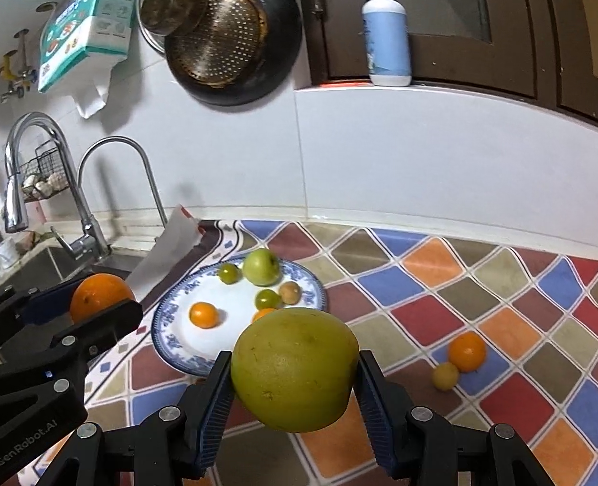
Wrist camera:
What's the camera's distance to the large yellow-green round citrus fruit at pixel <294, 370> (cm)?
8.6
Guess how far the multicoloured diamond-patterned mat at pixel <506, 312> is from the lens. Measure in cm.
29.6
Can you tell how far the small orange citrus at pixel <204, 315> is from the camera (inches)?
12.6
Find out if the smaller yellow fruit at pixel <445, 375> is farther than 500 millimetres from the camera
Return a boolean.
False
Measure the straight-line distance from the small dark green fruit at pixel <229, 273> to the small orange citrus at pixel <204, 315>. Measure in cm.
8.9
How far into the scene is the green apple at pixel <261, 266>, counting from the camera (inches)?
14.7
